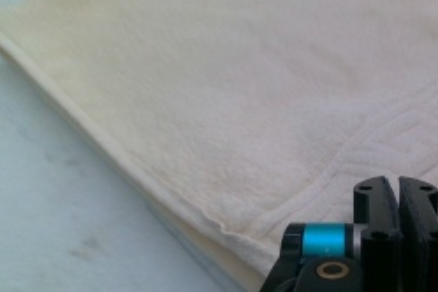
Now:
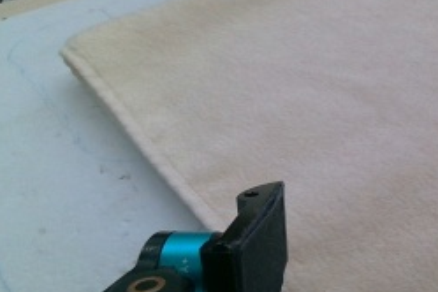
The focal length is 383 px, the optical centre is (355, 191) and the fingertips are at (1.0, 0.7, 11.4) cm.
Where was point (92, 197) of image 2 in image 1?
[40, 185]
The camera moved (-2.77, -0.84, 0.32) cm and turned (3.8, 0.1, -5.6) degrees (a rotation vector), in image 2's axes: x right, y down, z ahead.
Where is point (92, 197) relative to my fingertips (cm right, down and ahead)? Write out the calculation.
Match in image 1: (40, 185)
Lens distortion: small
With the camera's turn undone = (40, 185) rotated by (-3.8, -0.1, 5.6) degrees = (40, 180)
Parallax in x = 40 - 92 = -52 px
Pixels from centre = 40 - 355 = -315 px
Depth = (focal length · move right - pixels from centre · move ahead) / parallax = (383 · (-2.77) - (-315) · 0.32) / (-52) = (-1060.91 - (-100.8)) / (-52) = -960.11 / (-52) = 18.5 cm
Right of the camera ≈ -12.9 cm
Down from the camera ≈ 0.3 cm
Offset = (right, down, depth) - fingertips = (-12.9, 0.3, 18.5) - (1.0, 0.7, 11.4) = (-13.9, -0.4, 7.1) cm
If I closed now, would that point be between the fingertips? no
